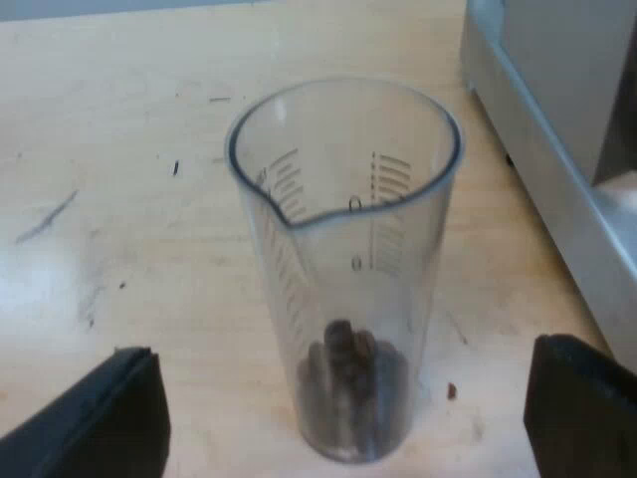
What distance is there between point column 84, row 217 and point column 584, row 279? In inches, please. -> 8.8
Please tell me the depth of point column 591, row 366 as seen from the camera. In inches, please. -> 4.0
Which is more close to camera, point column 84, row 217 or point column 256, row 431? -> point column 256, row 431
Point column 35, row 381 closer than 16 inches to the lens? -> yes
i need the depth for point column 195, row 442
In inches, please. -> 8.1
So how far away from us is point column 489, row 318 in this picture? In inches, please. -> 9.4
